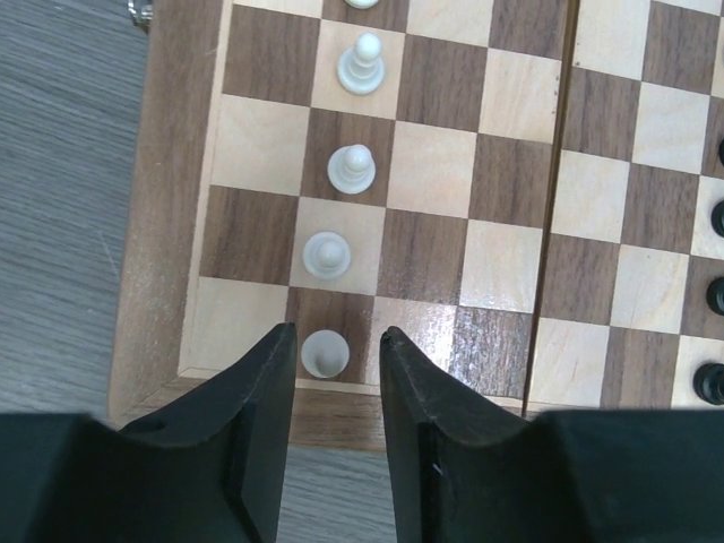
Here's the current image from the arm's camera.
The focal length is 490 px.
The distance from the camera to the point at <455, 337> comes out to 17.3cm.
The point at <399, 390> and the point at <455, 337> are 8.3cm apart.
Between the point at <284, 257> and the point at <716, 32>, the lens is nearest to the point at <284, 257>.
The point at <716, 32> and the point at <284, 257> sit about 18.5cm from each other.
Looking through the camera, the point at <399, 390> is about 9.4cm away.
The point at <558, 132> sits 18.1cm from the camera.
